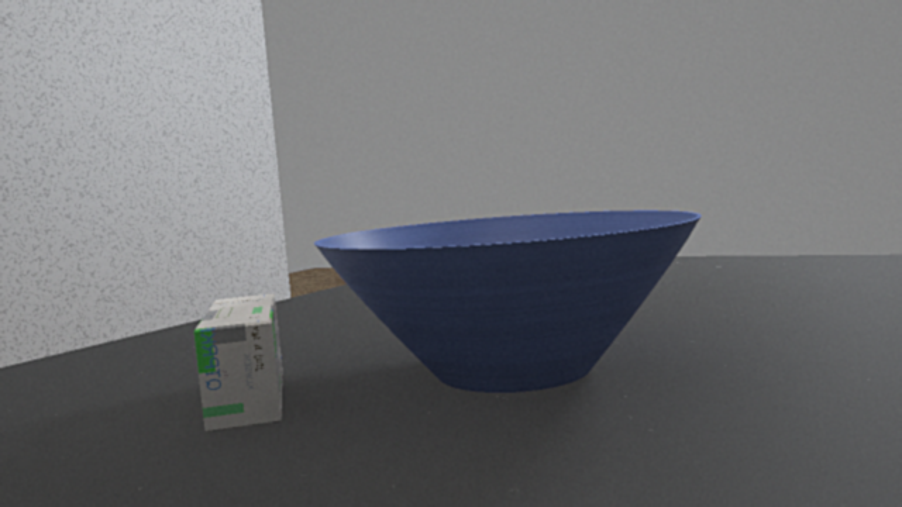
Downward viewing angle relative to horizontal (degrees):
6
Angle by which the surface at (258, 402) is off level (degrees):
90
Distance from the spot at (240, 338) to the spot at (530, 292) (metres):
0.097
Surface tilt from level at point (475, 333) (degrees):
52
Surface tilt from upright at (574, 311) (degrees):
37
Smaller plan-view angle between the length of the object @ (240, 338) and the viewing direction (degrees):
12
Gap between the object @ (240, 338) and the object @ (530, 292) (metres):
0.027
